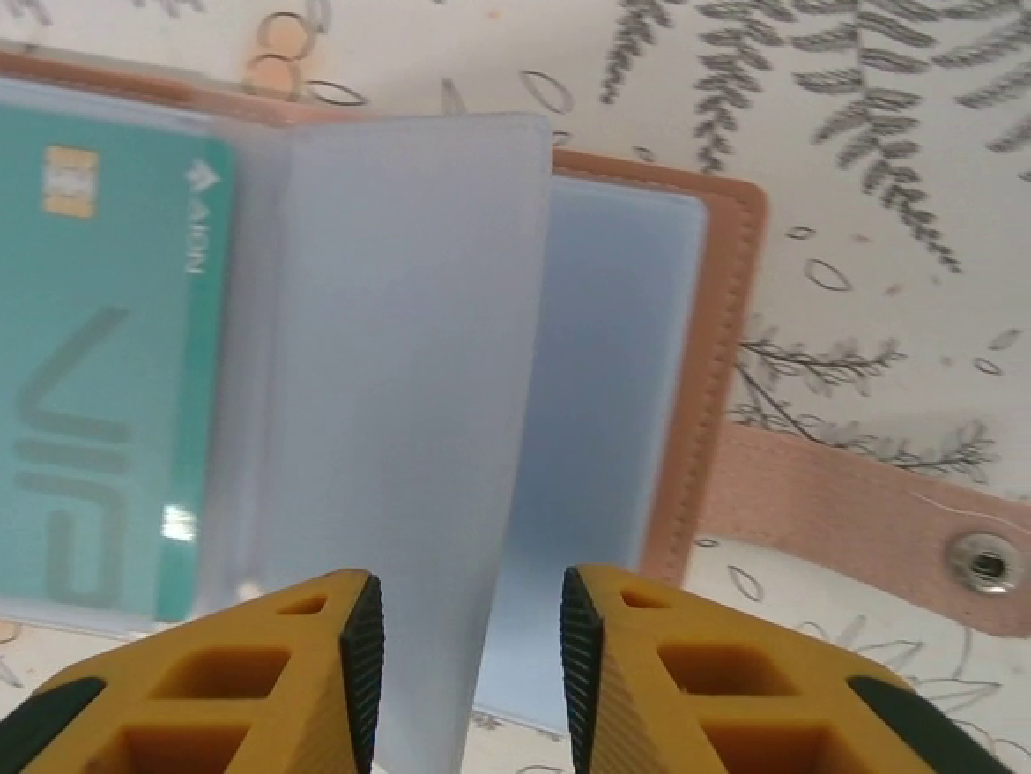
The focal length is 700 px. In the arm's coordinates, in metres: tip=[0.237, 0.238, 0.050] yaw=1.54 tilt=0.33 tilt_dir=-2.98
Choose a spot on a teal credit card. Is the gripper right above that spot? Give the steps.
Teal credit card: at (66, 244)
Where the gripper would land: (481, 537)
Offset right in the image ≈ -0.071 m
Offset up in the image ≈ 0.049 m
Image right, in the arm's axes = (cos(yaw), sin(yaw)) = (cos(1.54), sin(1.54)) = (0.031, 1.000)
Image up, in the arm's axes = (-sin(yaw), cos(yaw)) = (-1.000, 0.031)
Move = offset right · image right + offset up · image up = -0.071 · (0.031, 1.000) + 0.049 · (-1.000, 0.031) = (-0.051, -0.069) m
Target = tip + move = (0.237, 0.238) + (-0.051, -0.069) = (0.186, 0.169) m
Length of the move = √((-0.051)² + (-0.069)²) = 0.086 m
Lined up (within 0.02 m)? 0.086 ≥ 0.02, so no
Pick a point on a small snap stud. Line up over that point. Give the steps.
Small snap stud: at (986, 563)
Where the gripper would land: (481, 537)
Offset right in the image ≈ 0.090 m
Offset up in the image ≈ -0.010 m
Image right, in the arm's axes = (cos(yaw), sin(yaw)) = (cos(1.54), sin(1.54)) = (0.031, 1.000)
Image up, in the arm's axes = (-sin(yaw), cos(yaw)) = (-1.000, 0.031)
Move = offset right · image right + offset up · image up = 0.090 · (0.031, 1.000) + (-0.010) · (-1.000, 0.031) = (0.013, 0.090) m
Target = tip + move = (0.237, 0.238) + (0.013, 0.090) = (0.250, 0.328) m
Length of the move = √(0.013² + 0.090²) = 0.091 m
Lined up already (within 0.02 m)? 0.091 ≥ 0.02, so no
